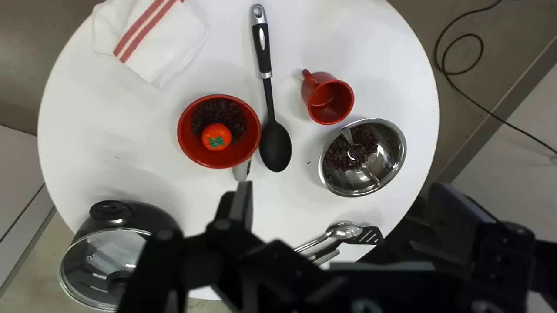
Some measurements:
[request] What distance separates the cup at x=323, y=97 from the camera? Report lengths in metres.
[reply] 0.652
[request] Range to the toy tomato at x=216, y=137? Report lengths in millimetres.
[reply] 647
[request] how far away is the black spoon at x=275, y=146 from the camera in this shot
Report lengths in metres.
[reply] 0.693
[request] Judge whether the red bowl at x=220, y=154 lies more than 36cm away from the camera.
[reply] yes
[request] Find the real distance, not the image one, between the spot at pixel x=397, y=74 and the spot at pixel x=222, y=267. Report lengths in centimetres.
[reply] 66.9
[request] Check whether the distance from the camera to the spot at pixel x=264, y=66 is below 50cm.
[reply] no
